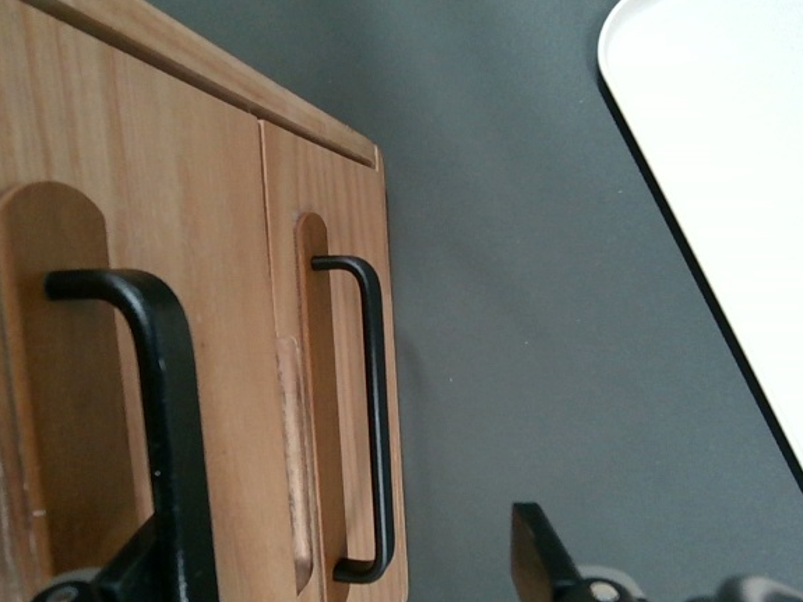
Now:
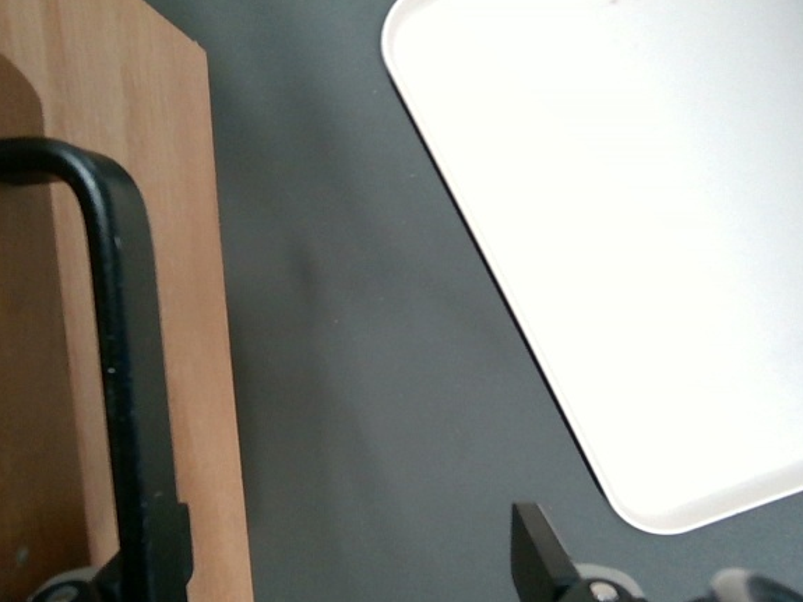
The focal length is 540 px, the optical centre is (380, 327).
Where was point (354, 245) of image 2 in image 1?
[550, 261]
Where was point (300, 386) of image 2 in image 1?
[484, 403]
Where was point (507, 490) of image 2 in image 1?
[710, 524]
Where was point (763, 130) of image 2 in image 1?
out of view
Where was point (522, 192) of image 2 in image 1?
[751, 208]
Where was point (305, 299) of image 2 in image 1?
[493, 316]
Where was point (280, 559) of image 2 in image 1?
[452, 574]
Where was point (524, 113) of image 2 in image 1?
[758, 121]
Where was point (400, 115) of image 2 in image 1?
[609, 124]
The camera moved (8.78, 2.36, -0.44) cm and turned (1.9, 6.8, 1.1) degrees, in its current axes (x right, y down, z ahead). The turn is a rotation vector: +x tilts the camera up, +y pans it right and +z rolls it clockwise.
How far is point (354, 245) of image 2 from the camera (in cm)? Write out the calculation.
Same point in image 1: (550, 261)
Lens distortion: small
Corrected for the turn = (550, 261) rotated by (-1.9, -6.8, -1.1) degrees = (480, 278)
Parallax in x = 480 - 354 = 126 px
Pixels from centre = 480 - 380 = 100 px
Depth = (focal length · move right - pixels from centre · move ahead) / parallax = (540 · 8.78 - 100 · (-0.44)) / 126 = (4741.2 - (-44)) / 126 = 4785.2 / 126 = 38.0 cm
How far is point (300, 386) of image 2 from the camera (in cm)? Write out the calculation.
Same point in image 1: (484, 403)
Lens distortion: small
Corrected for the turn = (484, 403) rotated by (-1.9, -6.8, -1.1) degrees = (421, 419)
Parallax in x = 421 - 300 = 121 px
Pixels from centre = 421 - 380 = 41 px
Depth = (focal length · move right - pixels from centre · move ahead) / parallax = (540 · 8.78 - 41 · (-0.44)) / 121 = (4741.2 - (-18.04)) / 121 = 4759.24 / 121 = 39.3 cm
